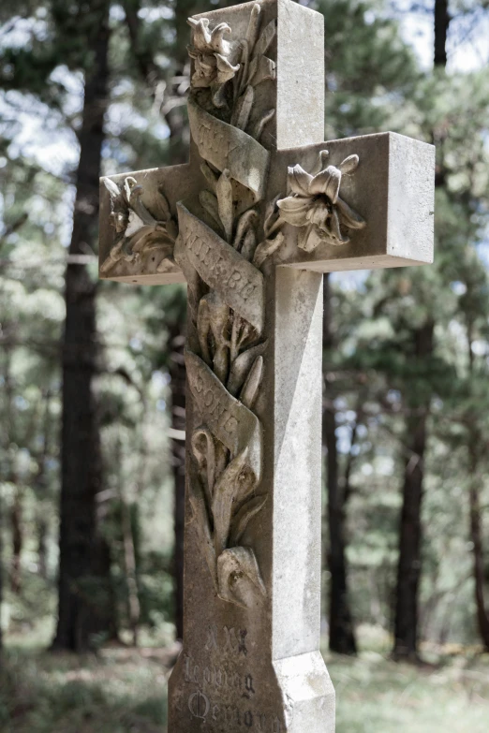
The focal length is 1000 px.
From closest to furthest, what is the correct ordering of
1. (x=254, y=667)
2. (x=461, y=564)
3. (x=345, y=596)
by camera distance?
1. (x=254, y=667)
2. (x=345, y=596)
3. (x=461, y=564)

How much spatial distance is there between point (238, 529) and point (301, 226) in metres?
0.96

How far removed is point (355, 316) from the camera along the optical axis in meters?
13.8

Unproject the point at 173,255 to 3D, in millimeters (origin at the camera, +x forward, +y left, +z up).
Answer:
(3508, 249, 392)

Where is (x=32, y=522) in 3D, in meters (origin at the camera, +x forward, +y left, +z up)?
(22.08, 4.70, -3.46)

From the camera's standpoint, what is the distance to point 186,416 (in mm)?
3369

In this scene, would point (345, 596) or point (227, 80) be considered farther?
point (345, 596)

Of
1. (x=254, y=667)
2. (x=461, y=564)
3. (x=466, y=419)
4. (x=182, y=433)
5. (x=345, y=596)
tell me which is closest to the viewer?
(x=254, y=667)

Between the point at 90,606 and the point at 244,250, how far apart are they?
8.09m

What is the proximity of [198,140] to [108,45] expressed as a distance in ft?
27.5

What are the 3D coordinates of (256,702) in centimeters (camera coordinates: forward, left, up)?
(307, -4, -104)

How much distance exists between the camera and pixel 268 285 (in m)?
3.15

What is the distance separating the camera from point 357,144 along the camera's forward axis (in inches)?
119

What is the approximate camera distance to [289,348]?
10.3 feet

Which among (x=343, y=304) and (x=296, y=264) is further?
(x=343, y=304)

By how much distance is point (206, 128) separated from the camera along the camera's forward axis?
10.9 feet

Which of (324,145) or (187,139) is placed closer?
(324,145)

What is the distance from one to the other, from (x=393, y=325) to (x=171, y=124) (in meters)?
4.79

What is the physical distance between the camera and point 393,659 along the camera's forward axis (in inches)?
489

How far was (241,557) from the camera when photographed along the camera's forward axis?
120 inches

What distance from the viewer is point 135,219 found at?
12.0ft

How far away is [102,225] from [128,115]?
9.09 metres

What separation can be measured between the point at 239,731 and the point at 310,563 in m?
0.57
